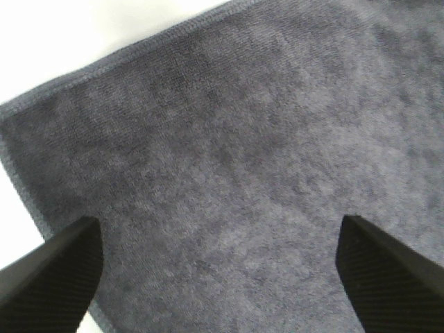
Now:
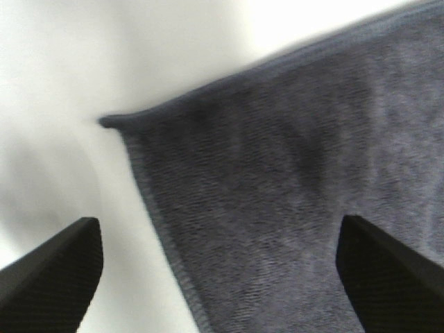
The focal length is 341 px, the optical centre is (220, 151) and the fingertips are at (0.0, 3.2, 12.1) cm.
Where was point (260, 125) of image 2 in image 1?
[101, 111]
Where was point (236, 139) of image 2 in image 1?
[80, 122]
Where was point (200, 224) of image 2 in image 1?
[60, 195]
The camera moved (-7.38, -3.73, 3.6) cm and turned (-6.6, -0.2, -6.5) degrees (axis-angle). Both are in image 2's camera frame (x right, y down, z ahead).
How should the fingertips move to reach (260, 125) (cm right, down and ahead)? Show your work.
Same point in image 1: (101, 111)
Lens distortion: small
Without the rotation = (101, 111) rotated by (6.6, 0.2, 6.5) degrees = (107, 57)
Shift in x = 107 - 260 = -153 px
Pixels from centre = 107 - 220 = -113 px
Depth = (focal length * move right - pixels from centre * move ahead) / shift = (341 * (-7.38) - (-113) * 3.6) / (-153) = (-2516.58 - (-406.8)) / (-153) = -2109.78 / (-153) = 13.8 cm
Right of the camera = (x - centre x) * depth / focal length = (260 - 220) * 13.8 / 341 = 1.6 cm
Down from the camera = (y - centre y) * depth / focal length = (125 - 151) * 13.8 / 341 = -1.1 cm
Offset = (right, down, depth) - fingertips = (1.6, -1.1, 13.8) - (0.0, 3.2, 12.1) = (1.6, -4.3, 1.7) cm
Between the fingers? no
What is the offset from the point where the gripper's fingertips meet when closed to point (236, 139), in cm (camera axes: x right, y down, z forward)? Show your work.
Same point in image 1: (80, 122)
Lens distortion: small
Without the rotation = (80, 122) rotated by (6.6, 0.2, 6.5) degrees = (85, 66)
Shift in x = 85 - 236 = -151 px
Pixels from centre = 85 - 220 = -135 px
Depth = (focal length * move right - pixels from centre * move ahead) / shift = (341 * (-7.38) - (-135) * 3.6) / (-151) = (-2516.58 - (-486)) / (-151) = -2030.58 / (-151) = 13.4 cm
Right of the camera = (x - centre x) * depth / focal length = (236 - 220) * 13.4 / 341 = 0.6 cm
Down from the camera = (y - centre y) * depth / focal length = (139 - 151) * 13.4 / 341 = -0.5 cm
Offset = (right, down, depth) - fingertips = (0.6, -0.5, 13.4) - (0.0, 3.2, 12.1) = (0.6, -3.7, 1.3) cm
Between the fingers? no
